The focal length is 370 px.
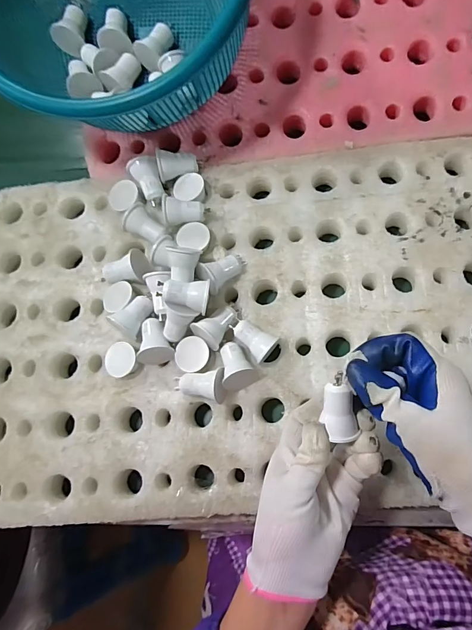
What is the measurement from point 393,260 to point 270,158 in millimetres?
178

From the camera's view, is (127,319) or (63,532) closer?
(127,319)

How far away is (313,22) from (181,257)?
30.6cm

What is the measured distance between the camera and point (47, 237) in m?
0.462

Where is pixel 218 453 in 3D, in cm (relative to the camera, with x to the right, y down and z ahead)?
(-1.3, 13.4, 35.3)

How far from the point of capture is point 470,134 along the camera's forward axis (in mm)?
386

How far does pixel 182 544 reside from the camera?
3.290 feet

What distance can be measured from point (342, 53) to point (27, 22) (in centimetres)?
34.4

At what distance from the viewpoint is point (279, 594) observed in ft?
0.799

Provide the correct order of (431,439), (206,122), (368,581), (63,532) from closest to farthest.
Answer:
1. (431,439)
2. (368,581)
3. (206,122)
4. (63,532)

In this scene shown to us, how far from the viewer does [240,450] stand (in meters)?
0.349

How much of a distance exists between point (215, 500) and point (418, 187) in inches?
14.75

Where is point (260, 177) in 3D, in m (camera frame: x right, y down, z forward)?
(0.032, -0.148, 0.431)

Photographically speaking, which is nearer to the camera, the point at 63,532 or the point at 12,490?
the point at 12,490

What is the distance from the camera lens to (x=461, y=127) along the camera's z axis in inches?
15.32

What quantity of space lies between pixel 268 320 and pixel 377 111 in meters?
0.258

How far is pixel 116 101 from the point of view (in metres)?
0.390

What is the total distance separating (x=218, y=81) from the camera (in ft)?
1.397

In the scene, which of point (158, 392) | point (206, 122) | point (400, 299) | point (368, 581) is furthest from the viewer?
point (206, 122)

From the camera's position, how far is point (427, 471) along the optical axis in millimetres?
220

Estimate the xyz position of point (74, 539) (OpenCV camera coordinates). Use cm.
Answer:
(-27.5, 39.9, 67.5)

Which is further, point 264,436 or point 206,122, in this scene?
point 206,122

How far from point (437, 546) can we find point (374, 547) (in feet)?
0.192
